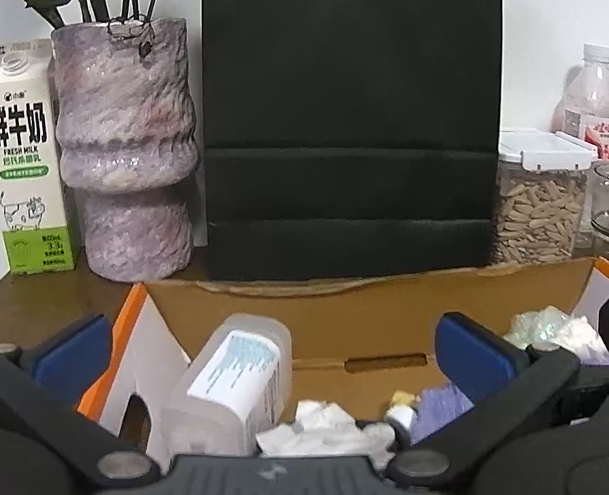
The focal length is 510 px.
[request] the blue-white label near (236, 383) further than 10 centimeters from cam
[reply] yep
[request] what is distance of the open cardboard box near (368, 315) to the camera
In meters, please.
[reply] about 0.336 meters
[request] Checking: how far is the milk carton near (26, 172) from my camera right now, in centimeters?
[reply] about 43.5 centimeters
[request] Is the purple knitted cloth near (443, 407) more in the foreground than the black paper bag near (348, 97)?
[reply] yep
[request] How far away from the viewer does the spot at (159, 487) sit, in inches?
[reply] about 2.2 inches
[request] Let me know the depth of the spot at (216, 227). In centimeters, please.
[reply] about 43.9 centimeters
